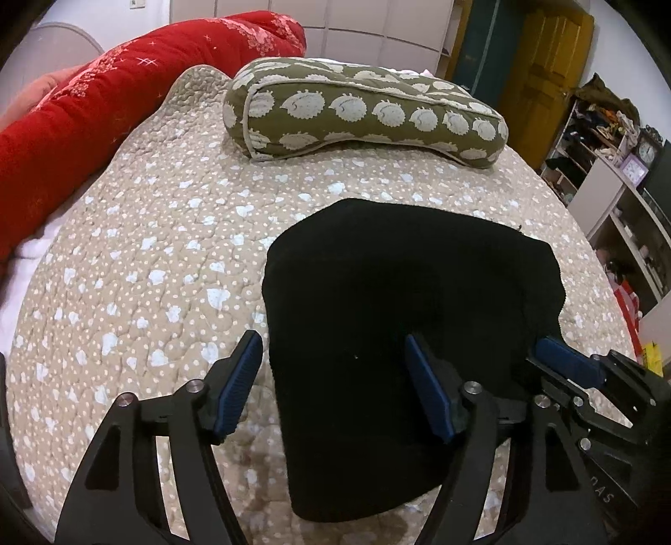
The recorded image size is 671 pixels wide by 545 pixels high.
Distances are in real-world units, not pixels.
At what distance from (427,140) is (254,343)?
0.325 metres

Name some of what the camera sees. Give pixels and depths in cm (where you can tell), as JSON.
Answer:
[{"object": "black pants", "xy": [399, 327]}, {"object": "beige quilted bed", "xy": [146, 251], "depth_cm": 17.6}, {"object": "red blanket roll", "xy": [105, 109]}]

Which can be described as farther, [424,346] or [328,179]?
[328,179]

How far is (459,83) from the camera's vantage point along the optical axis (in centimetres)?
202.9

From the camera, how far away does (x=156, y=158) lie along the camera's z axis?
0.274 metres

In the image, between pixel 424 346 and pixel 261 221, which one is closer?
pixel 424 346

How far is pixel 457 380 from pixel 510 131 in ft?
10.568

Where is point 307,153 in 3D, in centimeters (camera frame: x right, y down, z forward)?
(-3.0, -14.9, 29.4)

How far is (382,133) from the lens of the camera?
0.278 m

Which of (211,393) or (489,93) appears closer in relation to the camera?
(211,393)

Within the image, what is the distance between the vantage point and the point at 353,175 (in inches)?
10.51

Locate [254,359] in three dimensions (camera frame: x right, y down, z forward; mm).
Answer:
(-34, 37, 106)

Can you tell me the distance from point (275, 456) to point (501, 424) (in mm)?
109

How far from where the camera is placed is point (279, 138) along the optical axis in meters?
0.252

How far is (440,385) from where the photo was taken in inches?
3.03

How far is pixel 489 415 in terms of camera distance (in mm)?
58

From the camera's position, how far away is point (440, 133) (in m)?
0.283

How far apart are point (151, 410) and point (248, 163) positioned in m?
0.276
